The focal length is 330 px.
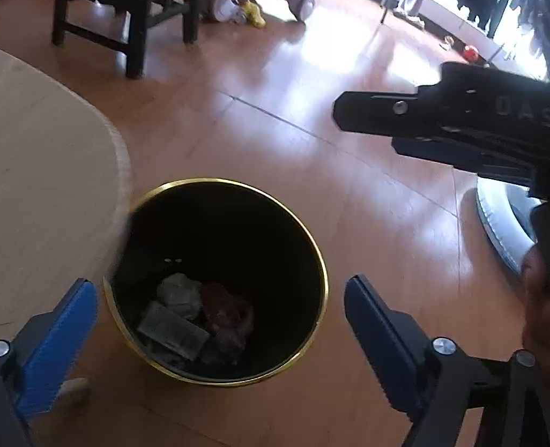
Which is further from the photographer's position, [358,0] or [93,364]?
[358,0]

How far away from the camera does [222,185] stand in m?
0.409

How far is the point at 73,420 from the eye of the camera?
1.286 ft

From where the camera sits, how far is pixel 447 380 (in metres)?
0.064

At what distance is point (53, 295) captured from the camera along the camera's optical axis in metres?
0.110

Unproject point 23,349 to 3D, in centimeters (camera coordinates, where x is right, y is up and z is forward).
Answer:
(-6.1, -3.5, 6.1)

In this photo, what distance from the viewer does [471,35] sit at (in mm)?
2300

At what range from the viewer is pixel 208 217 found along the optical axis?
0.456 metres

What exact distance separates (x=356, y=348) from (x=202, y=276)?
0.350 meters

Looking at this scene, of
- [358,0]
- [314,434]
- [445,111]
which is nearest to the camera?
[445,111]

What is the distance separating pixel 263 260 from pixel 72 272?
391 mm

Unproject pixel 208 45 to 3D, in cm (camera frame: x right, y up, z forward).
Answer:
(-23.4, 67.0, 109.2)

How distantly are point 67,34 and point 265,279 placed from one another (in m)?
1.154

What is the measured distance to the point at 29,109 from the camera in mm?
150

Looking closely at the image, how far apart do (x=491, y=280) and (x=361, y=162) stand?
607mm

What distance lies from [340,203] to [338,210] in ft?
0.085

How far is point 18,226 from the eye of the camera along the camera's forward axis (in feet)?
0.383

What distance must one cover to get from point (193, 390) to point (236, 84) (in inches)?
34.76

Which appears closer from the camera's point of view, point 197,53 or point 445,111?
point 445,111

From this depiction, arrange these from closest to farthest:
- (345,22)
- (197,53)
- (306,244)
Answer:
(306,244) < (197,53) < (345,22)

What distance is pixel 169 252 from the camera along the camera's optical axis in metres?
0.503

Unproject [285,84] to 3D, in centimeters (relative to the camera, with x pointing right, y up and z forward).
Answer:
(5.0, 48.5, 108.8)

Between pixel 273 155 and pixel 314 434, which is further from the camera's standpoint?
pixel 273 155
